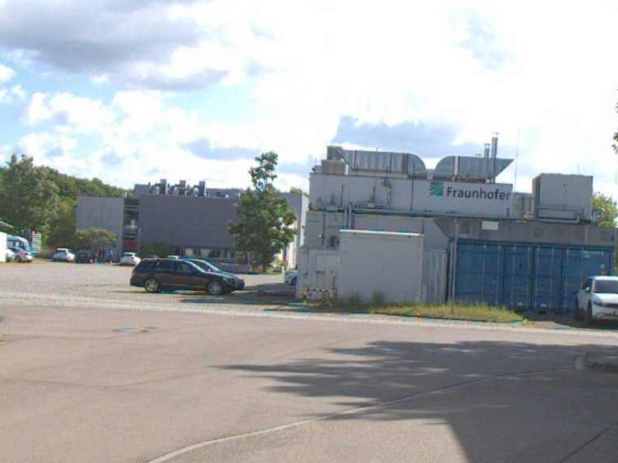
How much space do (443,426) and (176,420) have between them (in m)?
2.64

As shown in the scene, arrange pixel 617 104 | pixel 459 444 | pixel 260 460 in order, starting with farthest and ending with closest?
pixel 617 104
pixel 459 444
pixel 260 460

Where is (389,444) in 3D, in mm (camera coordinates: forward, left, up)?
(11430, -707, -1799)

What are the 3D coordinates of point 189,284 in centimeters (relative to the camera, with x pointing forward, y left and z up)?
(5711, 518, -219)

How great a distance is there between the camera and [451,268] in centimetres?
4825

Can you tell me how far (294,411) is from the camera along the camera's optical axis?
46.5ft

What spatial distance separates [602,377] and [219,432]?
8.72 m

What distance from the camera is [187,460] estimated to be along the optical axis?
10.5 meters

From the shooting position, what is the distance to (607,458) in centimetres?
1057

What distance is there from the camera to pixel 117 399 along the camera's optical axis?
14270 mm

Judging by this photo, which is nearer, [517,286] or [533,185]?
[517,286]

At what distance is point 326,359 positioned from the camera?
20.6 meters

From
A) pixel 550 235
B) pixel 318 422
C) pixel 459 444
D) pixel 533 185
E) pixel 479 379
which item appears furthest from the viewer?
pixel 533 185

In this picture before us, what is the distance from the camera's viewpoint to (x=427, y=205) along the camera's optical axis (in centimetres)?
5465

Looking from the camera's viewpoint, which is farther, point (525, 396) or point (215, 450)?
point (525, 396)

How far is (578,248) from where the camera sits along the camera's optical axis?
47.9m

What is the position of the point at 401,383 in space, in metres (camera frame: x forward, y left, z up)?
(17.53, -1.26, -1.97)

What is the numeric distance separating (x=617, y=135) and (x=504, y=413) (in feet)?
54.6

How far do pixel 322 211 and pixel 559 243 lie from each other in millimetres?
11260

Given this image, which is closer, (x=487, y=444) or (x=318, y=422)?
(x=487, y=444)

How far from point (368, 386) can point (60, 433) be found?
6309 millimetres

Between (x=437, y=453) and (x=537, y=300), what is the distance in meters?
37.9

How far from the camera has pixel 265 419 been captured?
13383 mm
